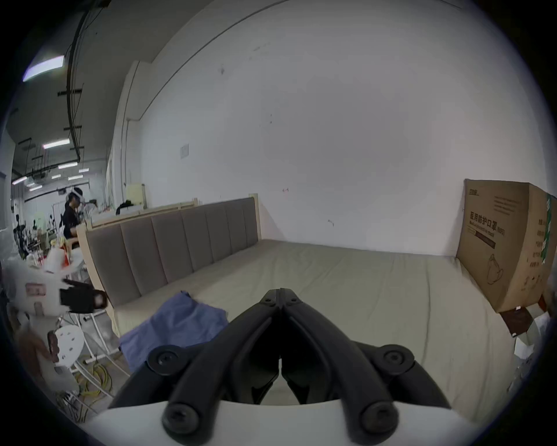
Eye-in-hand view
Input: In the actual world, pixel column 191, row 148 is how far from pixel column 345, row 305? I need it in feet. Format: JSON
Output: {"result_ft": 7}
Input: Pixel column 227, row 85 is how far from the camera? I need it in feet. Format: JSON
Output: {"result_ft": 4}
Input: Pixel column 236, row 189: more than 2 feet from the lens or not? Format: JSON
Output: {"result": true}
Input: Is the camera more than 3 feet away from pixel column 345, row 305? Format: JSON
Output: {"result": false}
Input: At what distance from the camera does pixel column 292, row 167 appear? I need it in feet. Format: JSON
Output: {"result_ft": 4}
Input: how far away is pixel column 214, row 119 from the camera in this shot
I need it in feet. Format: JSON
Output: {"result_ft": 4}
